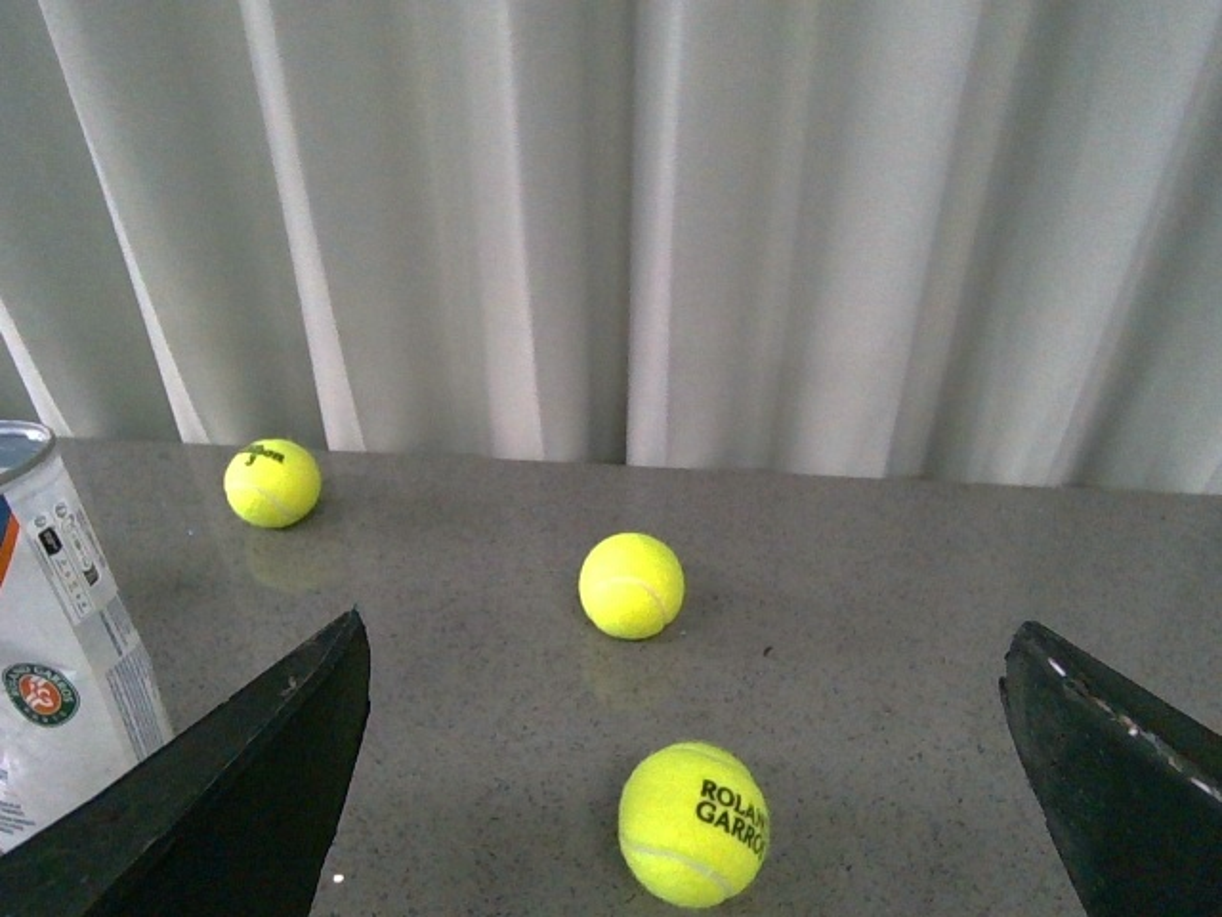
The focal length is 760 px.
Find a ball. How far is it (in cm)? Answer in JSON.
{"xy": [694, 826], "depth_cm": 31.9}
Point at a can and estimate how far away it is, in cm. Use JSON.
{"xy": [60, 633], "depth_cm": 27.0}
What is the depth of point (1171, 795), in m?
0.073
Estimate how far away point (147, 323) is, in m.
0.650
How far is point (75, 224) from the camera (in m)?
0.635
